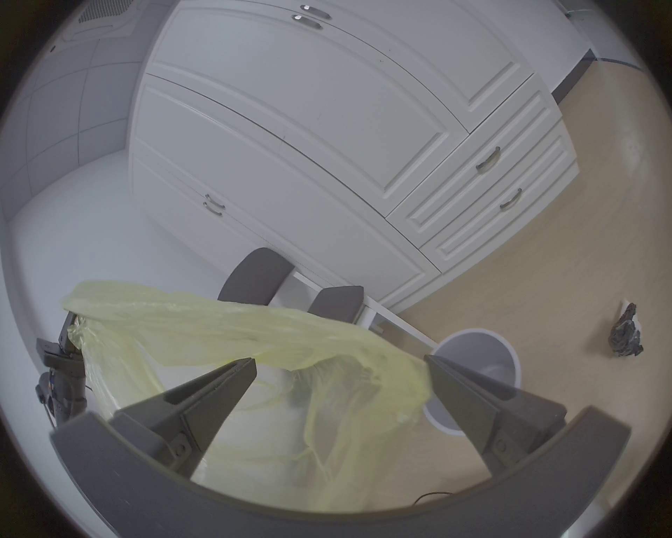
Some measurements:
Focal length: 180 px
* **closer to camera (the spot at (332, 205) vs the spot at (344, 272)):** spot at (332, 205)
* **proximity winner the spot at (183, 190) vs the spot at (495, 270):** spot at (495, 270)
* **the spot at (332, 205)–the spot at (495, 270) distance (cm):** 67.8
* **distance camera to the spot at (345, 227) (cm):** 67.4
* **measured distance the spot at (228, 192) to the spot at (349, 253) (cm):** 56.7
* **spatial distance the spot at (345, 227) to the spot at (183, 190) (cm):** 79.5
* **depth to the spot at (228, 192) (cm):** 64.6
